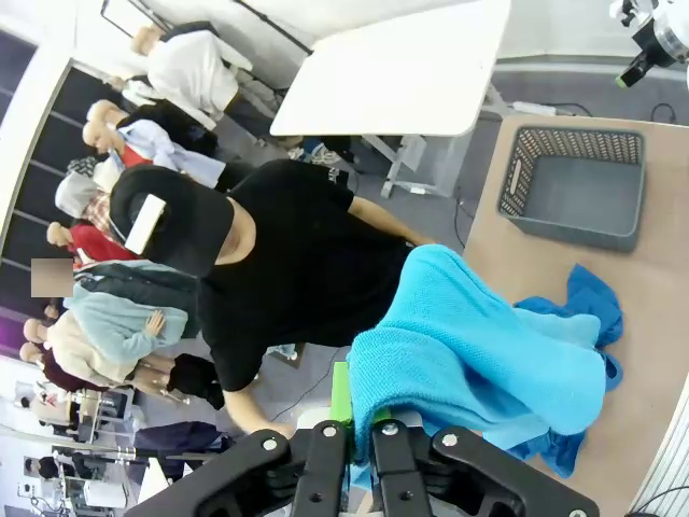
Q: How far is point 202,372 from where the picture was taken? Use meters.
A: It's 2.89 metres away.
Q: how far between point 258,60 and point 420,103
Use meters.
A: Roughly 2.44 metres in a straight line.
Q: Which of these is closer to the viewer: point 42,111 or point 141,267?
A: Point 141,267, it seems.
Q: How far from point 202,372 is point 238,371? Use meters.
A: About 2.35 metres.
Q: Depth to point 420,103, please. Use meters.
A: Maybe 1.21 metres.
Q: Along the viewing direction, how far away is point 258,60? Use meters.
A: Close to 3.07 metres.
